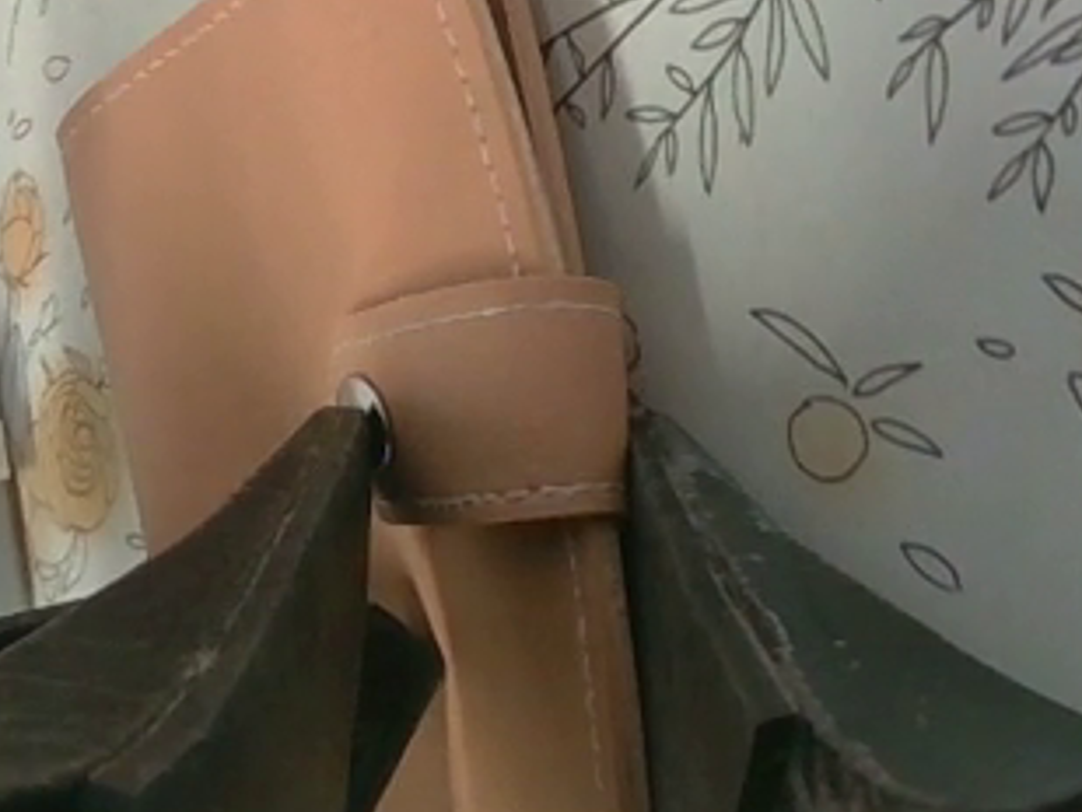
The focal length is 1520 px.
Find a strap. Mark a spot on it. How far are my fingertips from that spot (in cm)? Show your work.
Where the fingertips would meet: at (496, 452), depth ≈ 14.9 cm
Strap: at (484, 355), depth ≈ 13.8 cm
Ahead = object depth - fingertip depth = 13.8 - 14.9 = -1.1 cm
Right of the fingertips ≈ -0.1 cm
Down from the fingertips ≈ -1.0 cm
Straight-line distance = √(ahead² + right² + down²) = √((-1.1)² + (-0.1)² + (-1.0)²) = 1.5 cm
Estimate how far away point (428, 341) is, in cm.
14.1
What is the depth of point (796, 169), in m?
0.14
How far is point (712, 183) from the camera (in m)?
0.15
